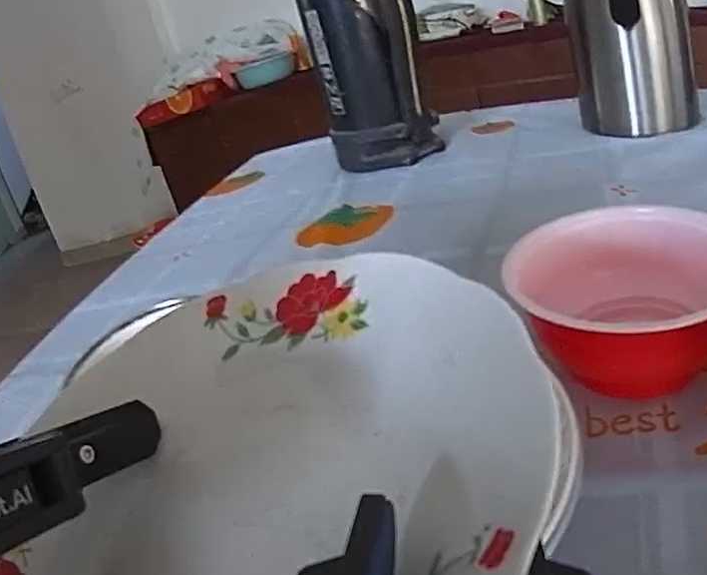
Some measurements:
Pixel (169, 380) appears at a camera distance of 7.8 in.
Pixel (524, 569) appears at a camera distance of 3.3 in.
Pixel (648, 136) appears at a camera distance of 21.2 in.
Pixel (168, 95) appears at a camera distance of 104.5 in.
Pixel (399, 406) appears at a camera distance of 6.2 in.
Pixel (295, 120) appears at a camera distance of 99.4 in.
